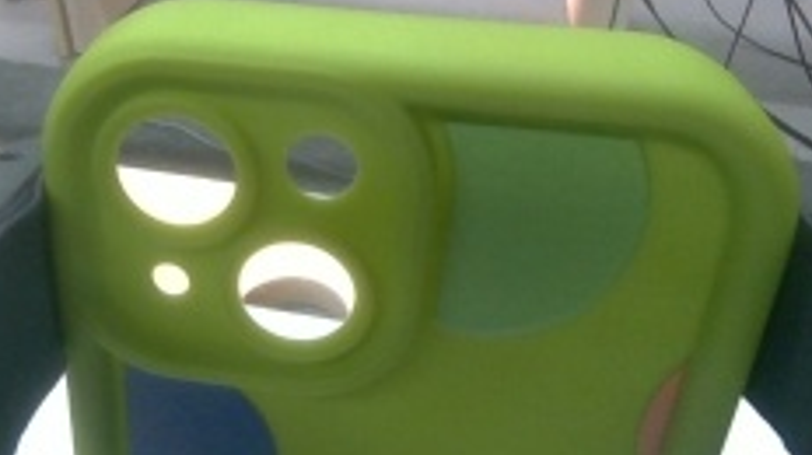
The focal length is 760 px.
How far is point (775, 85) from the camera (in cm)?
163.2
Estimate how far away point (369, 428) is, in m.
0.09
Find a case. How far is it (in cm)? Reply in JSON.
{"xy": [446, 278], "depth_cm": 8.2}
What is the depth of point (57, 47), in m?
1.79
